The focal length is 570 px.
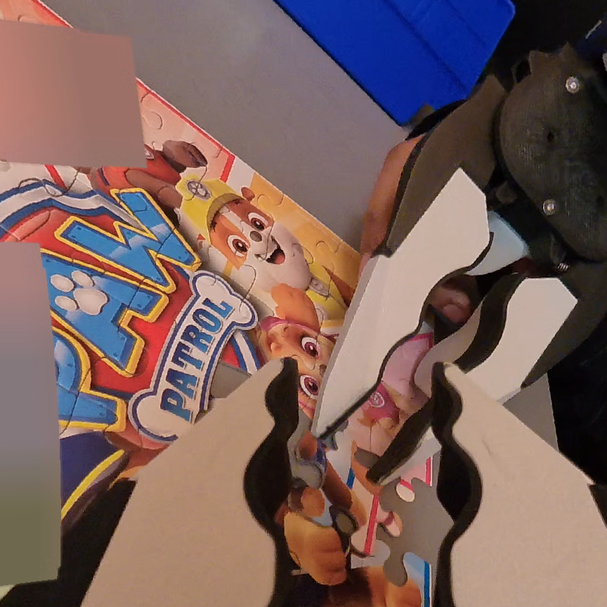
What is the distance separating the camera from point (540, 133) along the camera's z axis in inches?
8.02

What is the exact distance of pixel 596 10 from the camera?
2.16 m

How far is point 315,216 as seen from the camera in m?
0.29

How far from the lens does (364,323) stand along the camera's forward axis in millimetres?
188

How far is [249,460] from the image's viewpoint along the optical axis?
0.10m

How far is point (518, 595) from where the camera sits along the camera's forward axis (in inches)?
2.56

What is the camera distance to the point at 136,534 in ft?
0.27
